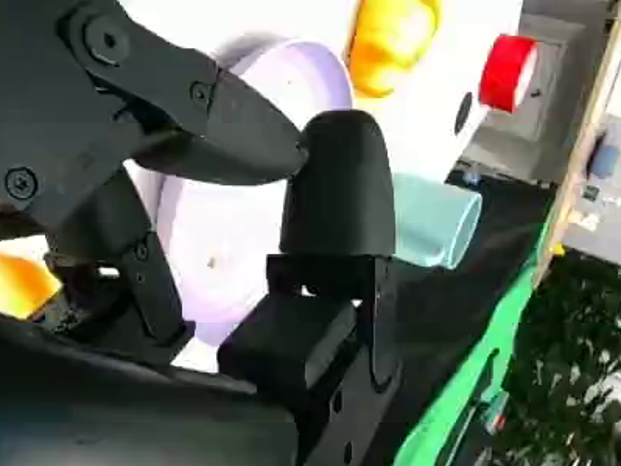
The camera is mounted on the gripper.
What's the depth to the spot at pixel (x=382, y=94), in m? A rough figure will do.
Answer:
0.49
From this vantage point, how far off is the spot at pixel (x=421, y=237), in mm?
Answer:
583
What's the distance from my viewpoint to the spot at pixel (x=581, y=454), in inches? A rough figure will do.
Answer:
161
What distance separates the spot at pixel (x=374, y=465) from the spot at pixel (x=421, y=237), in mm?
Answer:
431
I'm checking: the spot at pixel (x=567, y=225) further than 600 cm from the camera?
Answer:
No.
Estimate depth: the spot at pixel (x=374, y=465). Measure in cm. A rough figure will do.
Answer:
86
